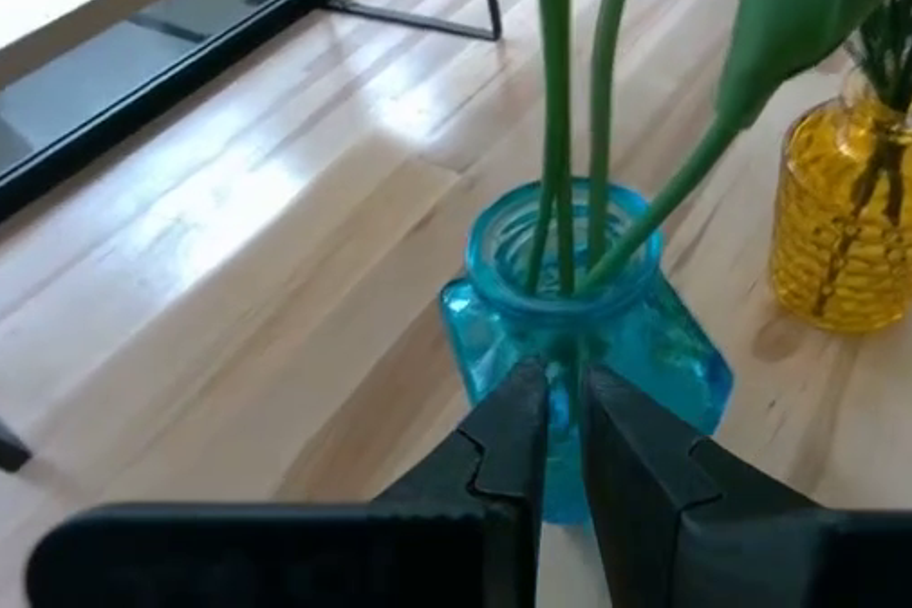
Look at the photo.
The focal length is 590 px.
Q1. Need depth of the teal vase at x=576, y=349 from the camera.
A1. Approximately 13.6 cm

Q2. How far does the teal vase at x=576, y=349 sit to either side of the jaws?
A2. Right by 0.4 cm

